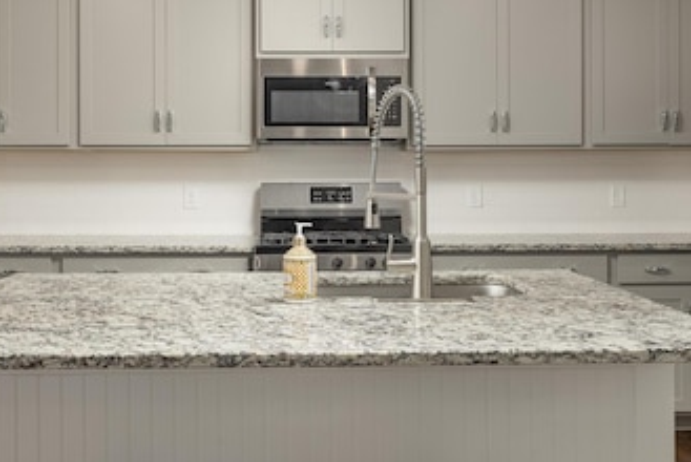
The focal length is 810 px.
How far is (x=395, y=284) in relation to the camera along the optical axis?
237cm

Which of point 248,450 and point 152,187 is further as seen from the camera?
point 152,187

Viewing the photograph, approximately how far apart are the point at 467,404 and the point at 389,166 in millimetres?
2633

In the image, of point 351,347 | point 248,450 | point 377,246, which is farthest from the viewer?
point 377,246

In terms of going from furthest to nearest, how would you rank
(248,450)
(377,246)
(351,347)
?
(377,246)
(248,450)
(351,347)

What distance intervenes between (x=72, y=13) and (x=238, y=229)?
1.40 meters

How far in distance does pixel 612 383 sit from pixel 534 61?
2588 millimetres

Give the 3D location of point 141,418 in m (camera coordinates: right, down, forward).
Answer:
(-0.44, 0.40, 1.76)

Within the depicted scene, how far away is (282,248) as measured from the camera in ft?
12.6

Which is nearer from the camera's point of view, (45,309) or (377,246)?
(45,309)

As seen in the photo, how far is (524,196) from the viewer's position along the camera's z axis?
447 cm

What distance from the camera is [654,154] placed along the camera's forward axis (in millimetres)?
4481

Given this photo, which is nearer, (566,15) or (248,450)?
(248,450)

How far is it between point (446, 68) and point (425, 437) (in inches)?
102

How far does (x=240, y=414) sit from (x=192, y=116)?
2.47m

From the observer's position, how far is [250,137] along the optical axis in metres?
4.03

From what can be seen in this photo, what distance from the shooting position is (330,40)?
13.0ft

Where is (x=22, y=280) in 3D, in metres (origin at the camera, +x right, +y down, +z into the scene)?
(-0.96, 0.14, 2.37)

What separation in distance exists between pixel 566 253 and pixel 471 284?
158cm

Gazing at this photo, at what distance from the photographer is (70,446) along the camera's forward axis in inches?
69.2

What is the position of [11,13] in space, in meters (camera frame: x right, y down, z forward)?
(-1.66, -1.08, 3.91)

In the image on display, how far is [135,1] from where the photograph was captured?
12.9ft

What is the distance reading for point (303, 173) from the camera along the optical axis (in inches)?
171
